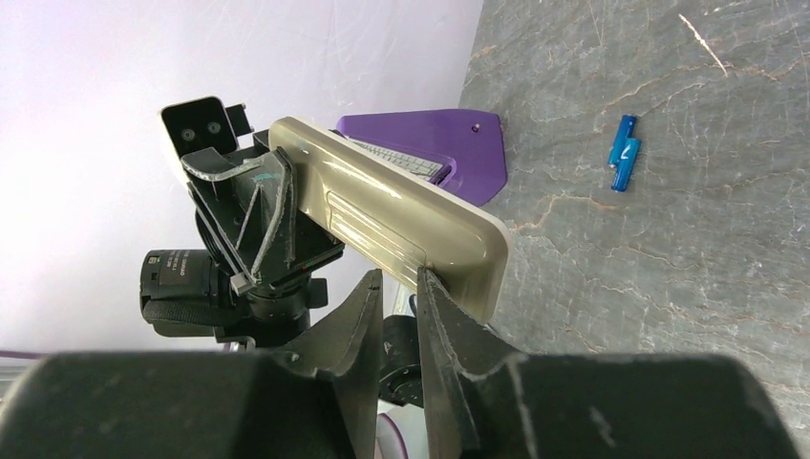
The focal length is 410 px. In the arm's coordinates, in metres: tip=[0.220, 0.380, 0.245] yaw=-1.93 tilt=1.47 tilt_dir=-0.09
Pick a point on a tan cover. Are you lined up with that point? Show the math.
Tan cover: pixel (397, 219)
Going straight down, the gripper lands at: (786, 320)
Offset right in the picture ≈ 0.005 m, ignoring height (the point only appears left of the landing spot because of the viewpoint)
Offset up in the picture ≈ 0.020 m
Picture right, in the arm's axes = (cos(yaw), sin(yaw)) = (cos(-1.93), sin(-1.93)) = (-0.352, -0.936)
Picture up, in the arm's axes = (-sin(yaw), cos(yaw)) = (0.936, -0.352)
Move = offset right × picture right + offset up × picture up = 0.005 × (-0.352, -0.936) + 0.020 × (0.936, -0.352) = (0.017, -0.012) m
Target = tip + move = (0.220, 0.380) + (0.017, -0.012) = (0.237, 0.368) m
Distance to move = √(0.017² + (-0.012)²) = 0.021 m
Lined up (within 0.02 m)? 0.021 ≥ 0.02, so no
